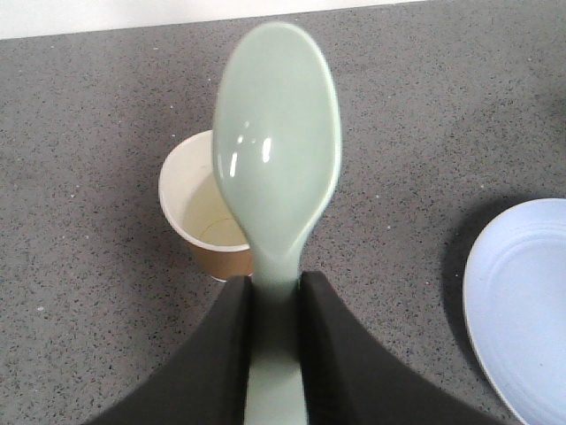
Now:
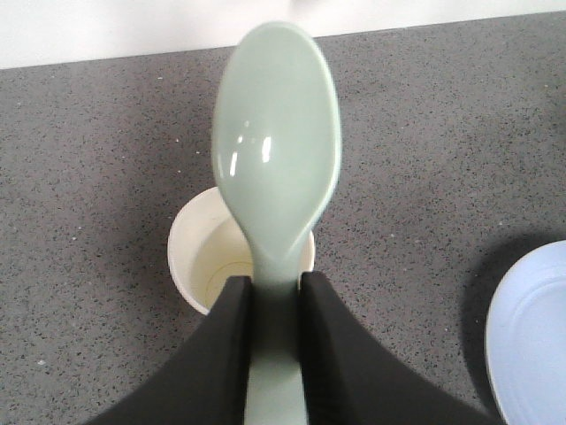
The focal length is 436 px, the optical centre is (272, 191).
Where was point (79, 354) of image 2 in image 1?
[76, 301]
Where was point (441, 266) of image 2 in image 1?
[424, 224]
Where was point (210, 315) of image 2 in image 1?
on the gripper
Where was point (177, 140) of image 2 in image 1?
[171, 106]
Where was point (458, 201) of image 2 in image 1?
[441, 165]
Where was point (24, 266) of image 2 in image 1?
[24, 220]
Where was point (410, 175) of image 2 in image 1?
[396, 141]
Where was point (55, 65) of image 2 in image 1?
[54, 36]
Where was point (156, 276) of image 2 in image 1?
[151, 231]
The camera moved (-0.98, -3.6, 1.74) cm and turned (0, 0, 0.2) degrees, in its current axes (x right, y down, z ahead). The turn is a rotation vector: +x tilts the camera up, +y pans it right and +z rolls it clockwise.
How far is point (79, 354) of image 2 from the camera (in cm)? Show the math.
Same point in image 1: (76, 301)
Lens distortion: small
With the camera's turn undone = (76, 301) rotated by (0, 0, -0.2) degrees = (76, 302)
Disparity in y = 302 − 354 = -52 px
Pixels from centre = 302 − 191 = 111 px
Depth = (focal length × move down − pixels from centre × move ahead) ÷ disparity = (436 × (-3.6) − 111 × 1.74) ÷ (-52) = (-1569.6 − 193.14) ÷ (-52) = -1762.74 ÷ (-52) = 33.9 cm
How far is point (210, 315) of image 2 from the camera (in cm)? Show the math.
Same point in image 1: it moves with the camera, so can't triangulate
Depth by eye ≈ 9.3 cm
